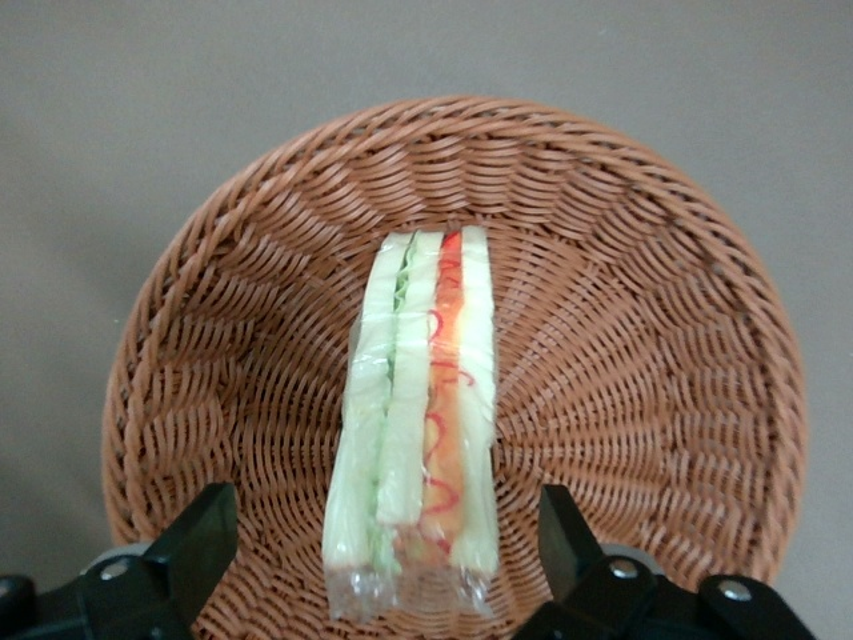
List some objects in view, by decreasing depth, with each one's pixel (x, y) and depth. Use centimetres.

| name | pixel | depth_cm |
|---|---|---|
| brown wicker basket | [651, 371] | 25.5 |
| wrapped sandwich | [411, 524] | 14.6 |

